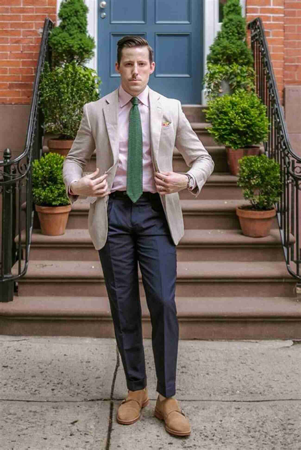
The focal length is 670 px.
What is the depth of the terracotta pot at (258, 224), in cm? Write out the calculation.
Endpoints: (236, 213), (275, 213)
Physical size ≈ 33.7 cm
Apparent size = 275 − 236 = 39 px
Depth = focal length × physical size ÷ apparent size = 670 × 33.7 ÷ 39 = 578.9 cm
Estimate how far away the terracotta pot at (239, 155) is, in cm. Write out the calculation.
Endpoints: (226, 151), (260, 151)
Physical size ≈ 32.4 cm
Apparent size = 260 − 226 = 34 px
Depth = focal length × physical size ÷ apparent size = 670 × 32.4 ÷ 34 = 638.5 cm
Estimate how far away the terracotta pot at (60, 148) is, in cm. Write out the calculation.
Endpoints: (47, 143), (72, 144)
Physical size ≈ 24.0 cm
Apparent size = √((72 − 47)² + (144 − 143)²) = 25 px
Depth = focal length × physical size ÷ apparent size = 670 × 24.0 ÷ 25 = 643.2 cm
